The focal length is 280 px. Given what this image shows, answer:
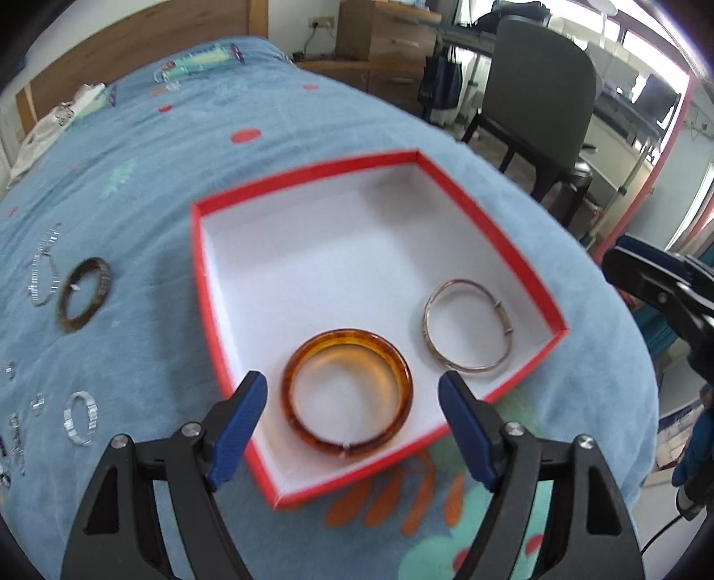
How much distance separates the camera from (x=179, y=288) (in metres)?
0.175

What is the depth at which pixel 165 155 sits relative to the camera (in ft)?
0.931

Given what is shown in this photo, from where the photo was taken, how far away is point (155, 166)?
268 mm

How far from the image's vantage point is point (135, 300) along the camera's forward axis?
16.3 centimetres

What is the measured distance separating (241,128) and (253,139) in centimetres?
6.0

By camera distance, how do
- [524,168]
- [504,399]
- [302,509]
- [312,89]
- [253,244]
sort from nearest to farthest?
[302,509] < [504,399] < [253,244] < [312,89] < [524,168]

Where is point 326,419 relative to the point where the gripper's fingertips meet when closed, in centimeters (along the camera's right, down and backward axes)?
(-1.5, 3.2, -1.3)

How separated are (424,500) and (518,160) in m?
2.014

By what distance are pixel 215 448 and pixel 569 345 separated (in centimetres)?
24.7

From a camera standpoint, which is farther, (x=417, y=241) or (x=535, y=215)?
(x=535, y=215)

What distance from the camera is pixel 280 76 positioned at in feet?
1.816

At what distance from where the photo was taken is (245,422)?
0.086 meters

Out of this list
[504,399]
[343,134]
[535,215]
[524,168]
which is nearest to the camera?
[504,399]

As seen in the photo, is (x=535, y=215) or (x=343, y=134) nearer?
(x=535, y=215)

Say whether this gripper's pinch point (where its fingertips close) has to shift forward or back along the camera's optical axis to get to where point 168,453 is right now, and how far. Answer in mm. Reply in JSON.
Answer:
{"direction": "back", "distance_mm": 75}

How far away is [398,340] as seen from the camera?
6.84 inches

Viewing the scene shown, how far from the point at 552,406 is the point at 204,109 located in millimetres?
678

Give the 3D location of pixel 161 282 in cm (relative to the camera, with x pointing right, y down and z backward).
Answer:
(-14.9, -1.4, -17.5)

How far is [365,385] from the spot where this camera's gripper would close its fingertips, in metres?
0.031

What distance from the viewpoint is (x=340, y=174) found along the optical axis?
21.9 cm

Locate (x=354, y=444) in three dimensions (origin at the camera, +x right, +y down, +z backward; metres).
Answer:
(0.000, 0.077, -0.133)

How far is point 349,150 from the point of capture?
0.939ft

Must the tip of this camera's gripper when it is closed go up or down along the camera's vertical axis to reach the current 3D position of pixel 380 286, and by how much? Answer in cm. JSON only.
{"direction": "up", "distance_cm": 4.5}

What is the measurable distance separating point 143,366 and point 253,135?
31.8 centimetres

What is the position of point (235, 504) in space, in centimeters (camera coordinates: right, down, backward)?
(-6.5, 11.3, -11.0)

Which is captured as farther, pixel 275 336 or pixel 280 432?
pixel 275 336

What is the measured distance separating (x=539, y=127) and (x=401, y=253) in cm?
83.1
